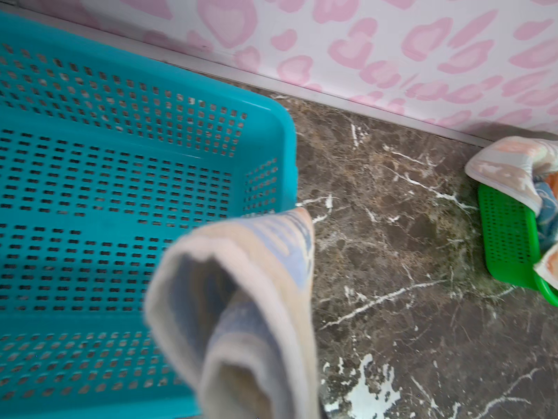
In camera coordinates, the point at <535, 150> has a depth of 0.425 m.
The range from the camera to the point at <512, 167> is 0.422 m.
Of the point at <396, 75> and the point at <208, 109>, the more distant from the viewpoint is the point at <396, 75>.
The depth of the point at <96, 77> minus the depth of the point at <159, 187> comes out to -0.078 m.
